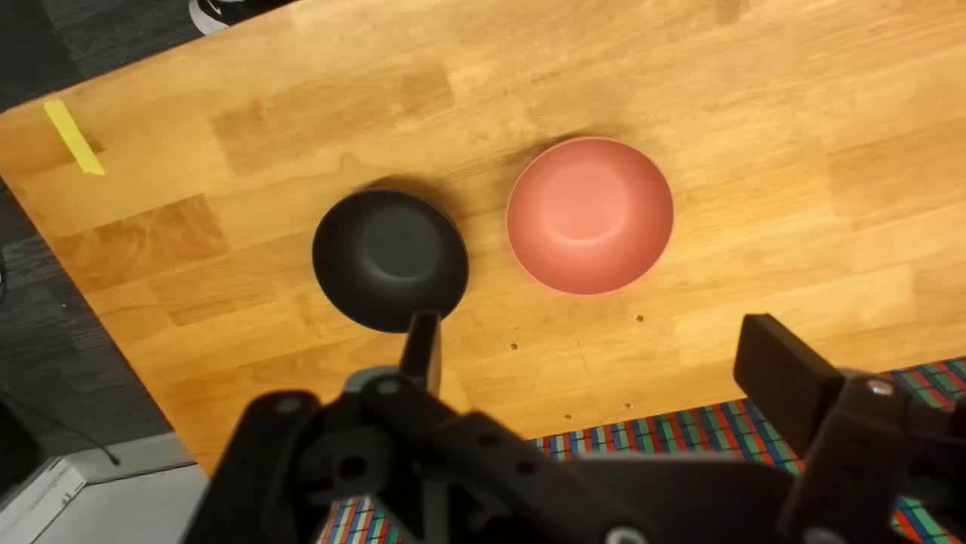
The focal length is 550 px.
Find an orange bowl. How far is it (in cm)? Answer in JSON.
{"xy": [592, 205], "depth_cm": 61.9}
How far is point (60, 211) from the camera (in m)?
0.67
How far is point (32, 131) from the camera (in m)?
0.63
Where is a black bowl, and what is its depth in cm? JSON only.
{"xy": [390, 261], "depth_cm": 66.6}
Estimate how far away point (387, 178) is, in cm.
62.6
